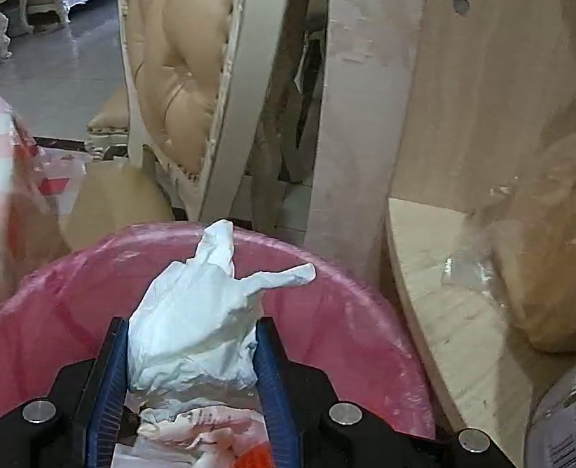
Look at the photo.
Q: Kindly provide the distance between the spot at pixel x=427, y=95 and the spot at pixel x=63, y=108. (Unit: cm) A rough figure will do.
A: Just about 231 cm.
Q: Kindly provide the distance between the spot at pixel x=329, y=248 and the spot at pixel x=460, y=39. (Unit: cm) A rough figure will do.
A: Just about 21 cm.
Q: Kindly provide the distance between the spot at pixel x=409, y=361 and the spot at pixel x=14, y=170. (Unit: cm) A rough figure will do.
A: Just about 37 cm.
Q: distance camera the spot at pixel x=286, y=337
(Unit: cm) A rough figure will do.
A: Roughly 31 cm from the viewpoint.
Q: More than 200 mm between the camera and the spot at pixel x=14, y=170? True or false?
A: true
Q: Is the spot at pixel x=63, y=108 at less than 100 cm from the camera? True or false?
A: false
